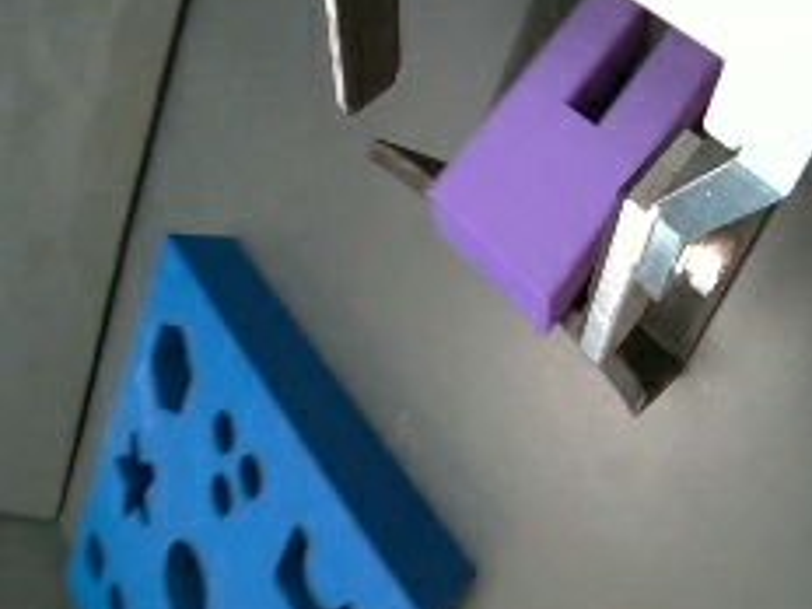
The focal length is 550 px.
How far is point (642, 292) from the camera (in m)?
0.120
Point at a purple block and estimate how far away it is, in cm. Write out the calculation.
Location: (526, 201)
Edge pixels: (480, 276), (643, 39)
Size in pixels = sqrt((643 - 480)**2 + (276 - 39)**2) = 288 px
Real size ~ 10.4 cm
Distance = focal length * real size / size in pixels = 550 * 10.4 / 288 = 19.9 cm
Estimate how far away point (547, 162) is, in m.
0.185
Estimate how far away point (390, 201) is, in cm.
29.9
